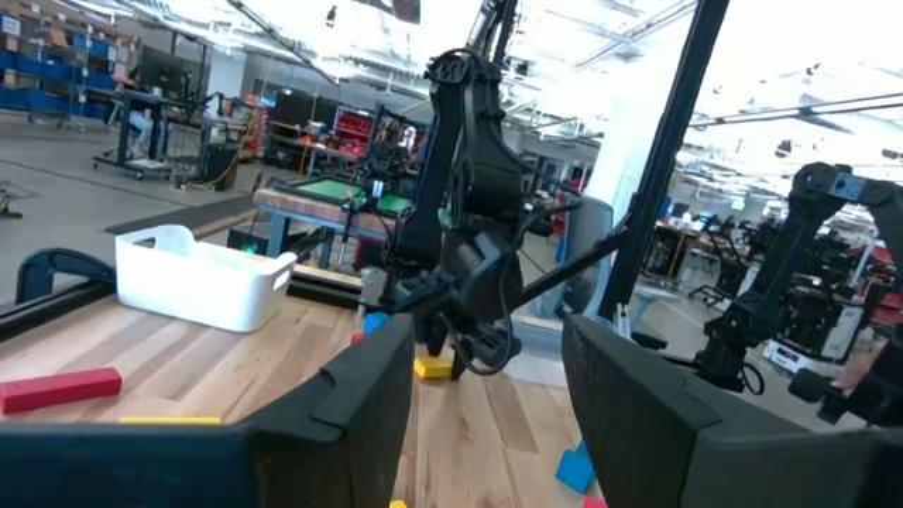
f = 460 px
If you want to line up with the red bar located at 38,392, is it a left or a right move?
left
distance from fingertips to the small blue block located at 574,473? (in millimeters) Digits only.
386
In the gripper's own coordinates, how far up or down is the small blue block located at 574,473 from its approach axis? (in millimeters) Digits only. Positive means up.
-284
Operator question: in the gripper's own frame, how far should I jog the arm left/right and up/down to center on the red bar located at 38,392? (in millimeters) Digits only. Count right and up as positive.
[-339, -166]
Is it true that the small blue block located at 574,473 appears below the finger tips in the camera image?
yes
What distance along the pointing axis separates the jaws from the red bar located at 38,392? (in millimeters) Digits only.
202
